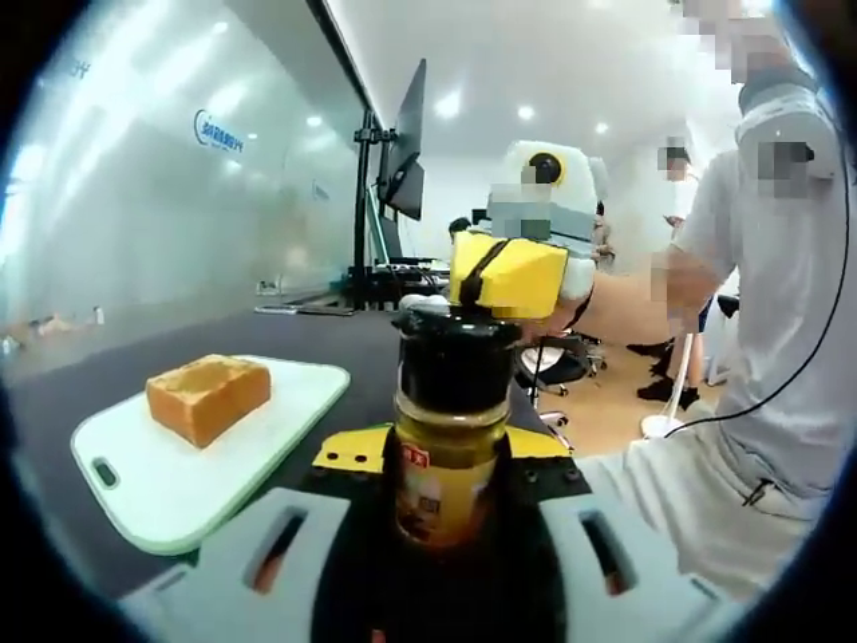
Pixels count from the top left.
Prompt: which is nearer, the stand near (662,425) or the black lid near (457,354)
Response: black lid

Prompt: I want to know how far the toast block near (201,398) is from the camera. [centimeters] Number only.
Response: 13.4

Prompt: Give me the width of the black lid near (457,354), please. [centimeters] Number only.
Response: 3.3

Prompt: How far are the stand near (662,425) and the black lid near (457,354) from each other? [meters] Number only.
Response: 1.762

